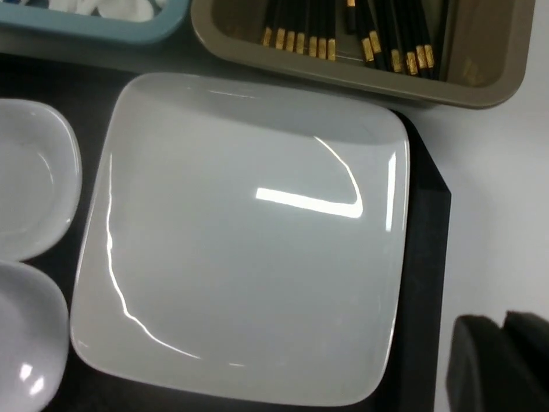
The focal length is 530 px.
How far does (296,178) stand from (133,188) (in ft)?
0.406

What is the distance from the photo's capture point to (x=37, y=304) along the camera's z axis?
38.5 cm

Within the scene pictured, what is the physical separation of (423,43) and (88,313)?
0.324 metres

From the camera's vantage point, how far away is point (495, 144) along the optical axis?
434 millimetres

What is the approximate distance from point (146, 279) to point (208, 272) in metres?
0.045

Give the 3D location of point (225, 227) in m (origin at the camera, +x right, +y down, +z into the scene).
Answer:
(-0.037, 0.016, 0.405)

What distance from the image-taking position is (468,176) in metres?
0.429

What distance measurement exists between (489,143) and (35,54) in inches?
14.97

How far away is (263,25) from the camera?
0.423m

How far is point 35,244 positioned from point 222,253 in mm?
134

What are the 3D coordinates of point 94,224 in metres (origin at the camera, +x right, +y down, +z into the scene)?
(-0.132, 0.014, 0.397)

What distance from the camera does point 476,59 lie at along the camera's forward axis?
1.269 ft

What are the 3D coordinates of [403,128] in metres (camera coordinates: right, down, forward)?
(0.101, -0.060, 0.407)

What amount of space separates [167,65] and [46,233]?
163 millimetres

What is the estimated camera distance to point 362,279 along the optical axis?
0.388 meters

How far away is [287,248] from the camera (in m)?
0.399

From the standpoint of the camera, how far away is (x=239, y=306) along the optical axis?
0.392 metres

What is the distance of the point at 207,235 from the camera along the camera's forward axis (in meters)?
0.404
